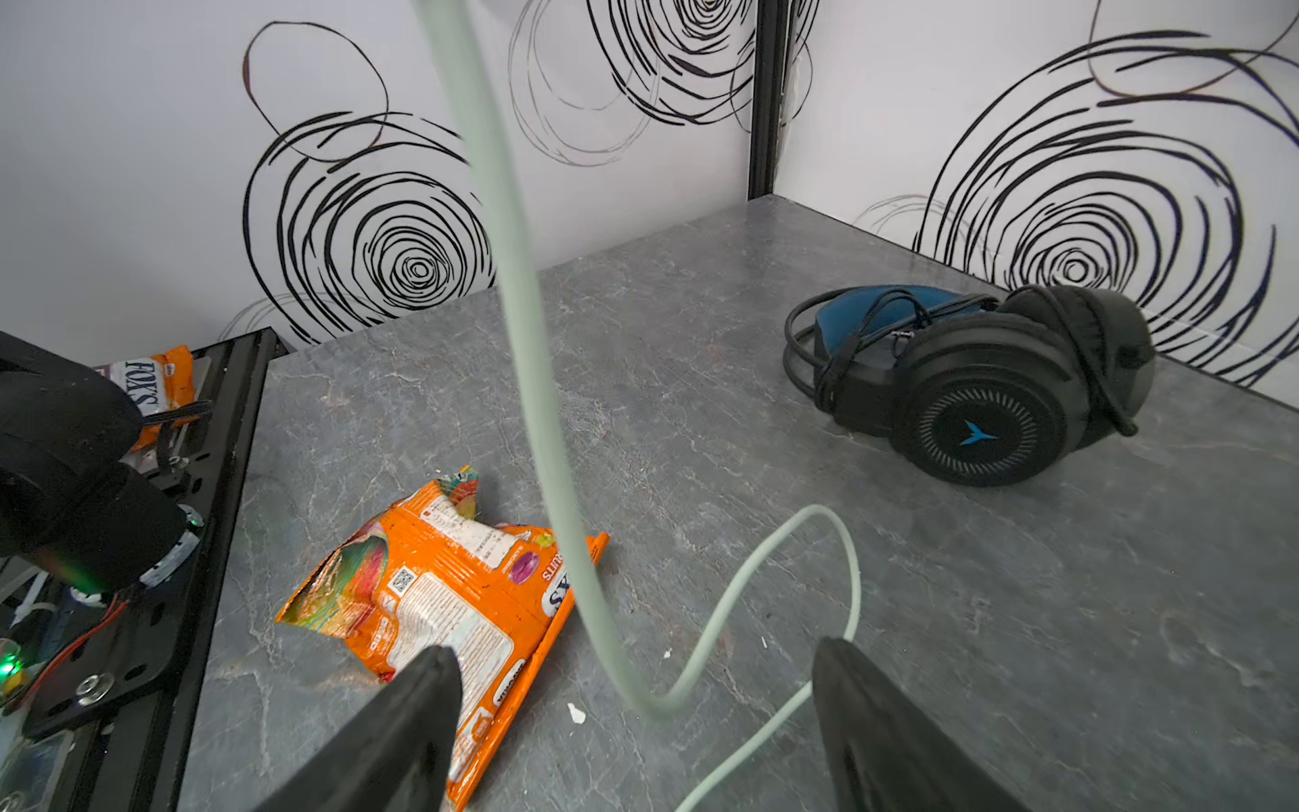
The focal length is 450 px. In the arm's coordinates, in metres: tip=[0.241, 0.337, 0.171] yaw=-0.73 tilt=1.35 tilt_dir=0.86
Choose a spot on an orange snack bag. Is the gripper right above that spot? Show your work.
Orange snack bag: pixel (435, 579)
Where the gripper would land: below the image
Offset right in the image ~ -0.112 m
Offset up in the image ~ 0.090 m
Image right, in the arm's axes = (cos(yaw), sin(yaw)) = (cos(-0.73), sin(-0.73)) = (0.745, -0.667)
Image up, in the arm's axes = (-sin(yaw), cos(yaw)) = (0.667, 0.745)
Move = offset right * image right + offset up * image up = -0.112 * (0.745, -0.667) + 0.090 * (0.667, 0.745) = (-0.023, 0.142) m
Goal = tip + move = (0.241, 0.337) + (-0.023, 0.142) = (0.218, 0.479) m
Distance to move = sqrt((-0.023)**2 + 0.142**2) = 0.144 m
Lined up (within 0.02 m)? 0.144 >= 0.02, so no
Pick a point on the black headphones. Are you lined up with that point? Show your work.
Black headphones: pixel (994, 384)
Where the gripper would land: below the image
Offset right in the image ~ 0.197 m
Offset up in the image ~ 0.158 m
Image right, in the arm's axes = (cos(yaw), sin(yaw)) = (cos(-0.73), sin(-0.73)) = (0.745, -0.667)
Image up, in the arm's axes = (-sin(yaw), cos(yaw)) = (0.667, 0.745)
Move = offset right * image right + offset up * image up = 0.197 * (0.745, -0.667) + 0.158 * (0.667, 0.745) = (0.252, -0.014) m
Goal = tip + move = (0.241, 0.337) + (0.252, -0.014) = (0.493, 0.323) m
Distance to move = sqrt(0.252**2 + (-0.014)**2) = 0.252 m
Lined up (within 0.02 m)? 0.252 >= 0.02, so no
